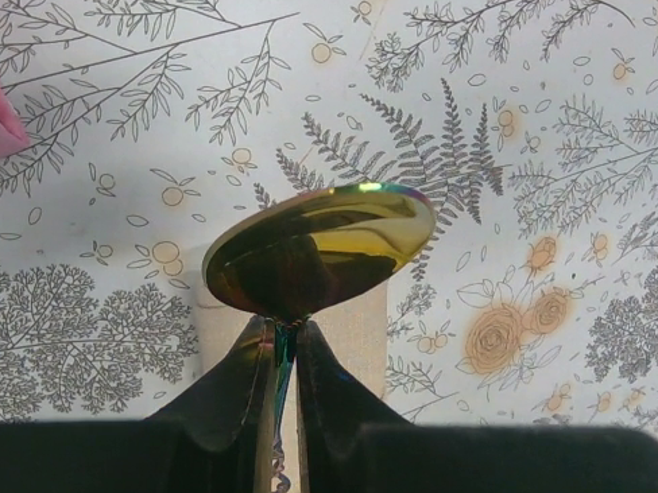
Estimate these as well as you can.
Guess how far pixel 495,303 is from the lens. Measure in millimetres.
306 millimetres
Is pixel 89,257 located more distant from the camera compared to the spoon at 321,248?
Yes
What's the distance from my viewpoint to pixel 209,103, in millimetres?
215 millimetres
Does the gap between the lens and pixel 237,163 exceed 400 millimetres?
No
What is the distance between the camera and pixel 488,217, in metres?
0.289 metres
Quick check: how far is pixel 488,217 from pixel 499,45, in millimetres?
86 millimetres
